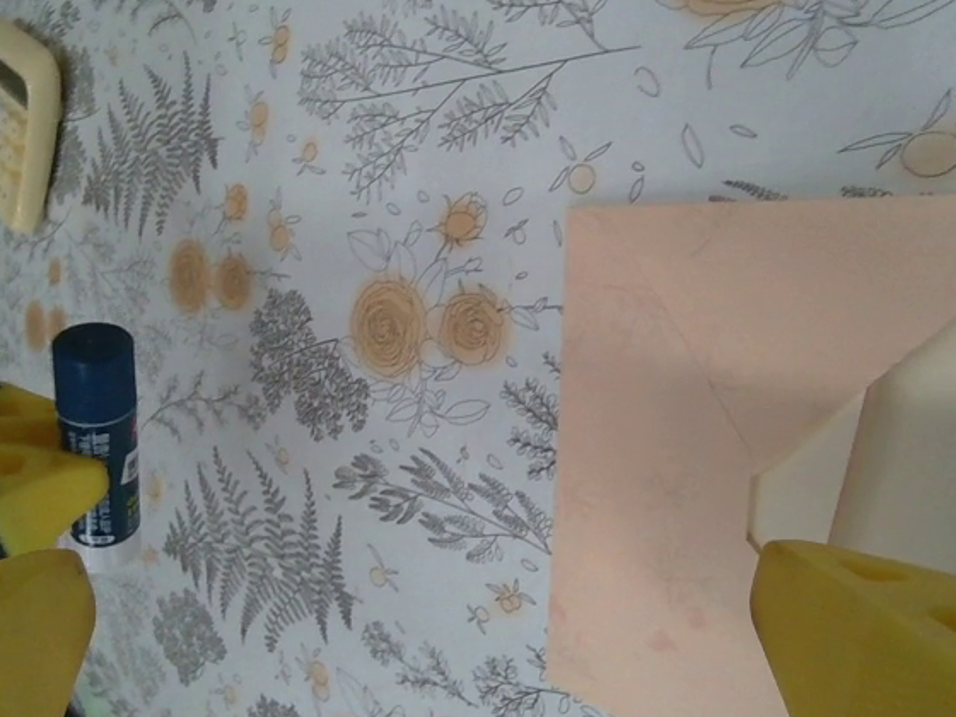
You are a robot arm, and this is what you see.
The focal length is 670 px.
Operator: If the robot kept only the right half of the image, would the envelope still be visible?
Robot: yes
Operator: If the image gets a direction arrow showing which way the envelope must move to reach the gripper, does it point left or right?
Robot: left
